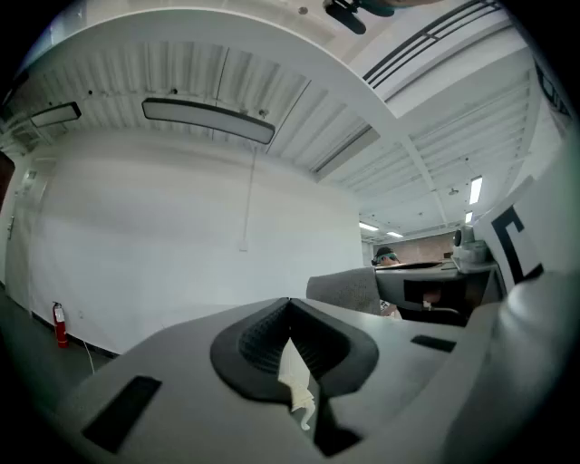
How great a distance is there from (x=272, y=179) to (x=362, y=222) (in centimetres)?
248.8

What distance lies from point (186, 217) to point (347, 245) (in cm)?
216.4

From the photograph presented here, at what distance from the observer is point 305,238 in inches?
67.43

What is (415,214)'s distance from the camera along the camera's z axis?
309.6 cm

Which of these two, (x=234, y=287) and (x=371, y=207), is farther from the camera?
(x=371, y=207)

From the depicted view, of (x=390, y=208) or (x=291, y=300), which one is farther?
(x=390, y=208)

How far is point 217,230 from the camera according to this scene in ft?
4.07

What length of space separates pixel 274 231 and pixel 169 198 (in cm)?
114.3

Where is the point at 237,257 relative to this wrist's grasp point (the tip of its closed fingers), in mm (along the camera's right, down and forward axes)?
(-503, 188, 1174)

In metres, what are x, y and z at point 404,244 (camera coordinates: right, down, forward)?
(5.180, 0.494, 5.037)

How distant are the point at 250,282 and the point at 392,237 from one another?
6.43 metres

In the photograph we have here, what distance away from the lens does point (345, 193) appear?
7.772 feet

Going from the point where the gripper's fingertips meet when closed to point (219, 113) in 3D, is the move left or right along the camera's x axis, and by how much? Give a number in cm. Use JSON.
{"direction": "left", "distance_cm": 53.3}

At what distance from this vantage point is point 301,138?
1.48 m

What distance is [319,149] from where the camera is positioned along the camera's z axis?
1631 millimetres

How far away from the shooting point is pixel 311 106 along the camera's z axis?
1.06m

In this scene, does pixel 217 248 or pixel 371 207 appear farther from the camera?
pixel 371 207

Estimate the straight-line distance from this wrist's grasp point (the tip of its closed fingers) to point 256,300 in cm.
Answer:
136.4

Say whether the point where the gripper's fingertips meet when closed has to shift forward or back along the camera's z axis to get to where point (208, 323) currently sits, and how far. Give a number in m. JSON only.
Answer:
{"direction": "back", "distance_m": 0.042}

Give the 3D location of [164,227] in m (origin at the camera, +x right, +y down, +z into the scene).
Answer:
(-1.130, -0.056, 0.999)

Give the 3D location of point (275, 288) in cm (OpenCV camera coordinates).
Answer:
(-13.4, 59.4, 139.9)

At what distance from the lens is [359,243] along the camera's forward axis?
7.386 feet

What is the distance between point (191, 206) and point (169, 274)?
2.170 feet

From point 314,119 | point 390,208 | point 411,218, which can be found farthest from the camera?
point 411,218

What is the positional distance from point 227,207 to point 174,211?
52.5 centimetres

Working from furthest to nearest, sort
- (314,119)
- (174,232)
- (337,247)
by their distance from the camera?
(337,247) → (314,119) → (174,232)

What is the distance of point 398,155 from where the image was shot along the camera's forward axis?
1.47 metres
